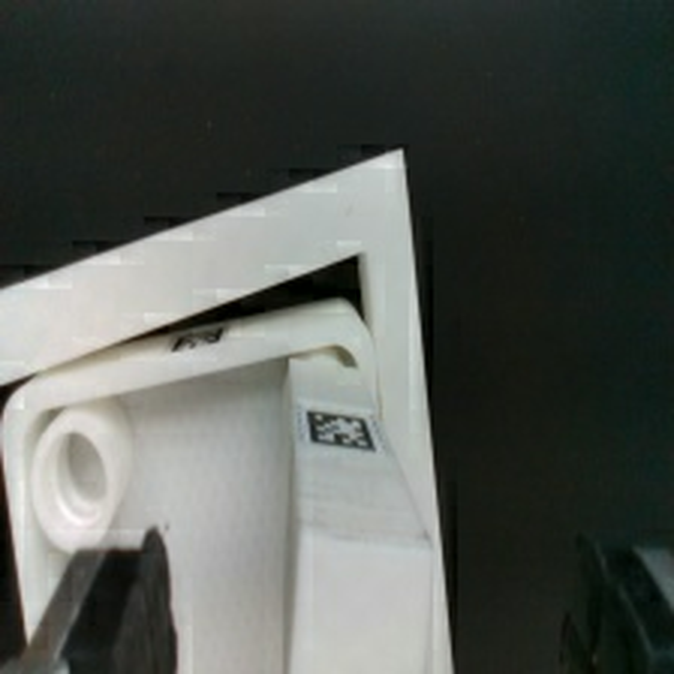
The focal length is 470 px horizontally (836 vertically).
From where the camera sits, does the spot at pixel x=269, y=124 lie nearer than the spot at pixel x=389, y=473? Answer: no
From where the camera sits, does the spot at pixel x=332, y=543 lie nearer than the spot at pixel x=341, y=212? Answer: yes
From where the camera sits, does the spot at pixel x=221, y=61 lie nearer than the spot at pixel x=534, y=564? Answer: yes
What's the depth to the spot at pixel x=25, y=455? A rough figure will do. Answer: 19 centimeters
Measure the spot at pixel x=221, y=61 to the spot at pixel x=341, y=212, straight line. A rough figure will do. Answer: 7 centimeters
